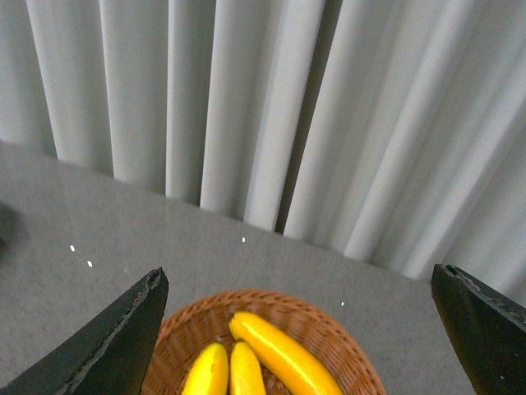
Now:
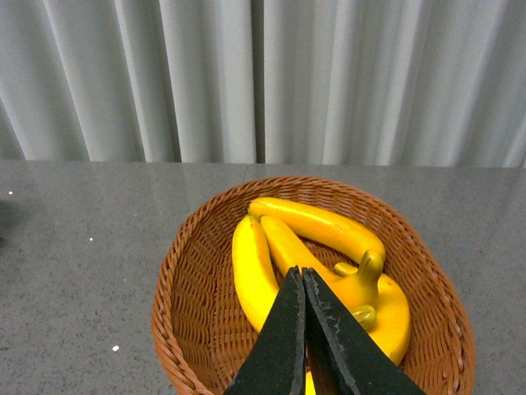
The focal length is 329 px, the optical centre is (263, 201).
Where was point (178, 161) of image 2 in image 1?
[196, 204]
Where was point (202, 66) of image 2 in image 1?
[243, 121]
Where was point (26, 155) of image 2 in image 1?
[58, 154]
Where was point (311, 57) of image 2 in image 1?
[362, 145]
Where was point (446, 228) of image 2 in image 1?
out of view
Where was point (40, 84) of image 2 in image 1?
[84, 93]
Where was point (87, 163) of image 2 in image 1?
[110, 180]
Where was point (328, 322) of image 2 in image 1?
on the gripper
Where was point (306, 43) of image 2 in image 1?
[361, 130]
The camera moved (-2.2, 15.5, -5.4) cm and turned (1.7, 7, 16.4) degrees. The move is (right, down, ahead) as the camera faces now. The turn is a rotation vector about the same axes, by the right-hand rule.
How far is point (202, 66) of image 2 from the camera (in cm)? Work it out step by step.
Match in image 1: (243, 121)
Lens distortion: small
Corrected for the turn = (243, 121) rotated by (-1.7, -7, -16.4) degrees = (182, 144)
Shift in y = 144 - 66 = 78 px
Pixels from centre = 144 - 201 = -57 px
Depth = (focal length * move down - pixels from centre * move ahead) / shift = (329 * 15.5 - (-57) * (-5.4)) / 78 = (5099.5 - 307.8) / 78 = 4791.7 / 78 = 61.4 cm
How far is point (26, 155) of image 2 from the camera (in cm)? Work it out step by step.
Match in image 1: (58, 154)
Lens distortion: small
Corrected for the turn = (58, 154) rotated by (-1.7, -7, -16.4) degrees = (-6, 231)
Shift in y = 231 - 155 = 76 px
Pixels from centre = 231 - 201 = 30 px
Depth = (focal length * move down - pixels from centre * move ahead) / shift = (329 * 15.5 - 30 * (-5.4)) / 76 = (5099.5 - (-162)) / 76 = 5261.5 / 76 = 69.2 cm
